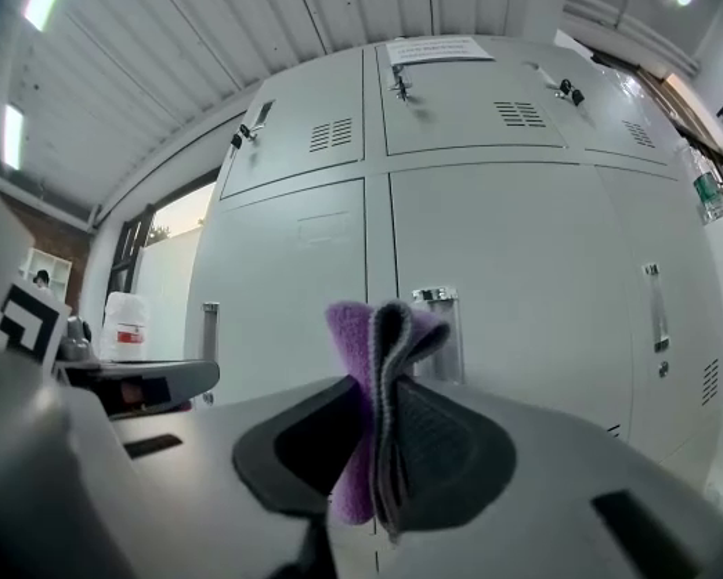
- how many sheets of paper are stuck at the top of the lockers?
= just one
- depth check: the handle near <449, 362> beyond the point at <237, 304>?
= no
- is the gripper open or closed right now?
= closed on something
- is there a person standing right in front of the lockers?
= no, there's nobody standing in front of them.
